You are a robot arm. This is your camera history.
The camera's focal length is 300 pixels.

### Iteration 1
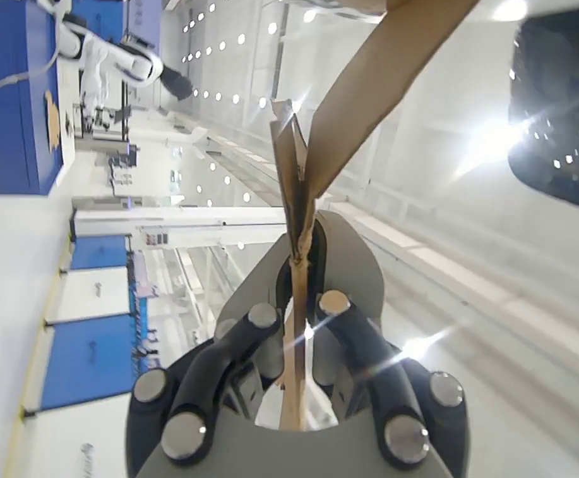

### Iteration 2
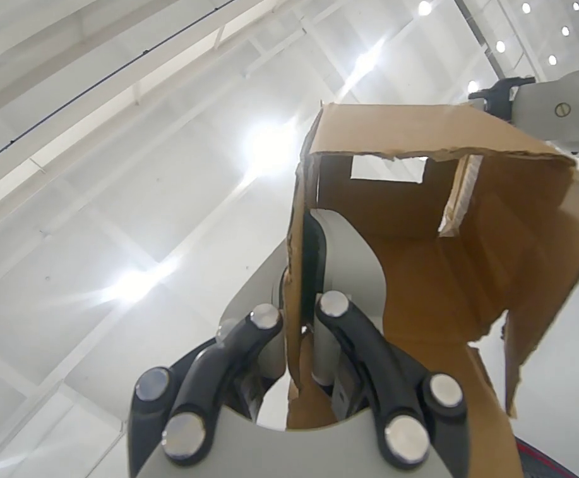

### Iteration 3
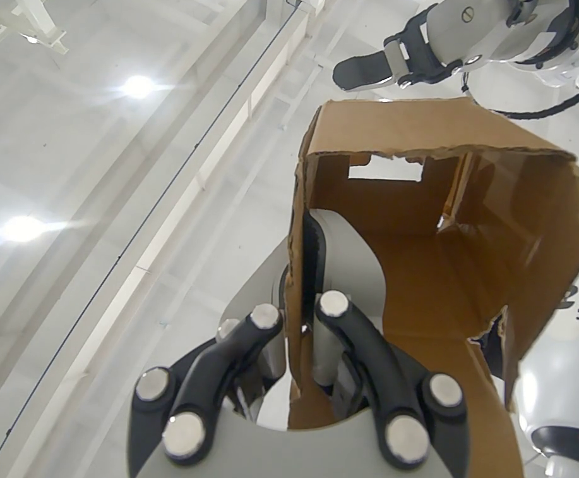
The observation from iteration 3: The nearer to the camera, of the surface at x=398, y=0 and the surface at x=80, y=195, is the surface at x=80, y=195.
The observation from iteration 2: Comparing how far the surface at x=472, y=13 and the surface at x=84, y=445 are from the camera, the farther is the surface at x=472, y=13.
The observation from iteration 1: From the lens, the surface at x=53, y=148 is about 1.29 meters away.
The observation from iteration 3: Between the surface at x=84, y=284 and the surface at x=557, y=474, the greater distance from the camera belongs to the surface at x=84, y=284.
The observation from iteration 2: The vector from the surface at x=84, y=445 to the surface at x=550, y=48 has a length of 10.24 meters.
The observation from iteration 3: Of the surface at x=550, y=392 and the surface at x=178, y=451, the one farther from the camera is the surface at x=550, y=392.
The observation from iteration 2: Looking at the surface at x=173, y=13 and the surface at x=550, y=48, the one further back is the surface at x=550, y=48.
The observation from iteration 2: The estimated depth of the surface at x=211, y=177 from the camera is 4.08 meters.
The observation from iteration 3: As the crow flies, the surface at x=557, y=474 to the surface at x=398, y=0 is 6.18 meters.
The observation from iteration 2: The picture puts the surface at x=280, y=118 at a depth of 4.25 meters.
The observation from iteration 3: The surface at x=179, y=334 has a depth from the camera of 4.13 meters.
